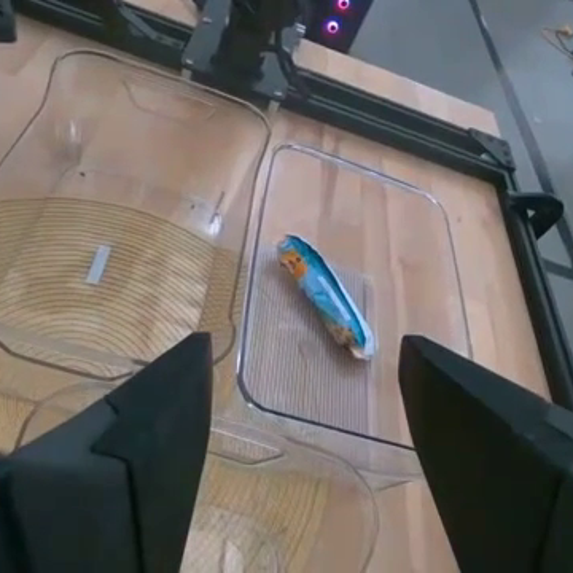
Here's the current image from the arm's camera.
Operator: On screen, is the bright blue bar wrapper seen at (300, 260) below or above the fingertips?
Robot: Above
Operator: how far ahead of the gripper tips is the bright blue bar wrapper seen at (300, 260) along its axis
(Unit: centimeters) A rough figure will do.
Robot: Approx. 32 cm
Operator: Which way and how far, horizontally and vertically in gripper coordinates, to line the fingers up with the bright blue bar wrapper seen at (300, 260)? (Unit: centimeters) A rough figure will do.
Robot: Right: 3 cm, then down: 8 cm
